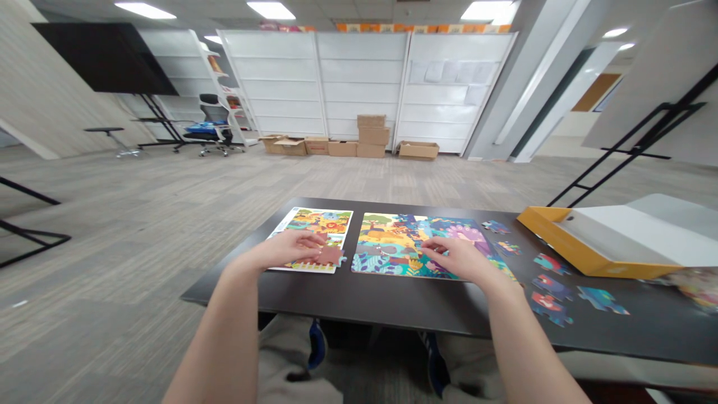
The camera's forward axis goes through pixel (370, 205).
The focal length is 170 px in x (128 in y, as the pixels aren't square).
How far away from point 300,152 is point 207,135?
122.9 cm

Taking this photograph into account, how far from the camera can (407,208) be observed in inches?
60.78

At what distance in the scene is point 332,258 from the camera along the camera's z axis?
35.0 centimetres

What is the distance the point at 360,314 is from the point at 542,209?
56.1 cm

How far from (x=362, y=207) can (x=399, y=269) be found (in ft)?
4.00

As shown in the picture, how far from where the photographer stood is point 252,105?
8.395ft

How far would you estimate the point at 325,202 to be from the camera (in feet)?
5.16

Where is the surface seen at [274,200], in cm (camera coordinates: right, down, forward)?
(-88.1, -5.6, 159.9)

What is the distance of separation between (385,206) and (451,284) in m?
1.24

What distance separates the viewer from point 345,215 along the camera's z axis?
0.50 metres

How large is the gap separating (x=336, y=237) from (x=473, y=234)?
1.128ft

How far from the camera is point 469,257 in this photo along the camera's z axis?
273 millimetres

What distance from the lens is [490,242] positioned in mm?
414

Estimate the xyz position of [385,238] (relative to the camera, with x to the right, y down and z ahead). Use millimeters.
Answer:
(38, 105, 415)

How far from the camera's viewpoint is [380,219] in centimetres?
48.3

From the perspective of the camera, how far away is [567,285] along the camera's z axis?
324mm

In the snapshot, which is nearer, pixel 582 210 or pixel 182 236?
pixel 582 210

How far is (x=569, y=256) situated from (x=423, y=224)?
31.1 centimetres

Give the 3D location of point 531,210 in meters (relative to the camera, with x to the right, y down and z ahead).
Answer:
(0.437, 0.021, 0.470)
